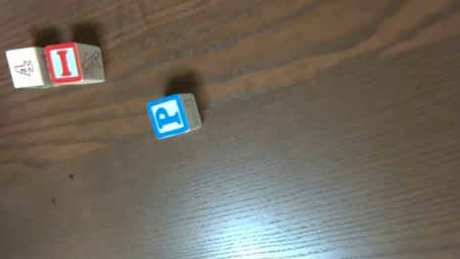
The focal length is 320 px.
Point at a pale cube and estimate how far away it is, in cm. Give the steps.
Location: (25, 58)
Edge pixels: (24, 49), (32, 87)
Size in pixels = √((32 - 24)² + (87 - 49)²) = 39 px
True size ≈ 3.1 cm
Distance = focal length · true size / size in pixels = 320 · 3.1 / 39 = 25.4 cm
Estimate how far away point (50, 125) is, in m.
0.309
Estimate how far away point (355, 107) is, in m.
0.250
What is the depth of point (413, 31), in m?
0.229
